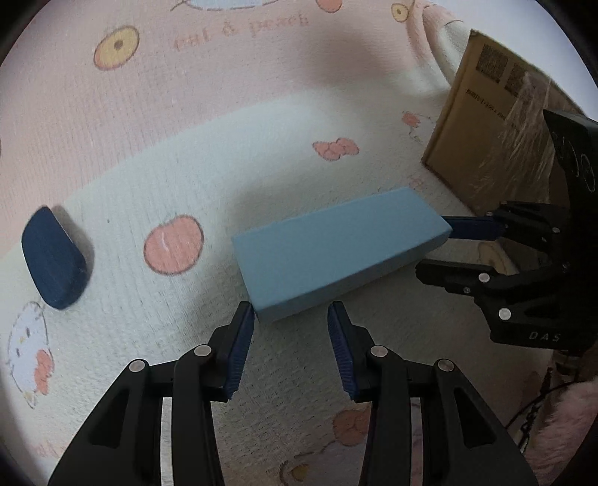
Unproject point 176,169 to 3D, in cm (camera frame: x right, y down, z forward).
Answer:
(-12.8, -8.3, 21.0)

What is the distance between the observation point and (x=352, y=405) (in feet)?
0.411

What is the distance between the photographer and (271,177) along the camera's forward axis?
0.701 ft

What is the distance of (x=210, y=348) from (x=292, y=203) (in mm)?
148

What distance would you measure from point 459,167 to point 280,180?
20.3 centimetres

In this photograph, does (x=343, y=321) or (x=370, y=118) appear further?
(x=370, y=118)

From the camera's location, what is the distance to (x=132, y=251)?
0.164 metres

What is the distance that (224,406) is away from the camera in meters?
0.118

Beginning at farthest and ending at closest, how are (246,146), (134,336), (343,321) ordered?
(246,146)
(134,336)
(343,321)

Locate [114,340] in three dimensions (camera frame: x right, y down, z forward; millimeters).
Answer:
(-144, 73, 127)

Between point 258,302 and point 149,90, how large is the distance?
0.296 m

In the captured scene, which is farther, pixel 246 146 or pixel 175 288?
pixel 246 146

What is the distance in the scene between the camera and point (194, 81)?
22.3 centimetres

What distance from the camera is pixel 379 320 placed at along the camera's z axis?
15.4cm

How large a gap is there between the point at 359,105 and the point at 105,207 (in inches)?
14.35

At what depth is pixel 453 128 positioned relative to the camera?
7.12 inches

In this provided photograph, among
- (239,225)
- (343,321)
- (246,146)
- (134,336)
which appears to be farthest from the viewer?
(246,146)

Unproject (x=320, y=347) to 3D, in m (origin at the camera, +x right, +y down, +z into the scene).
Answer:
(0.016, 0.067, 0.145)

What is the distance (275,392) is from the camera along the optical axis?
5.02 inches

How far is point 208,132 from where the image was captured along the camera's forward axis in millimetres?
238

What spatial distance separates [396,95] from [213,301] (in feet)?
1.439

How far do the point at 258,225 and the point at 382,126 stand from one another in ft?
0.768

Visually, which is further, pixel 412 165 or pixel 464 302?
pixel 412 165
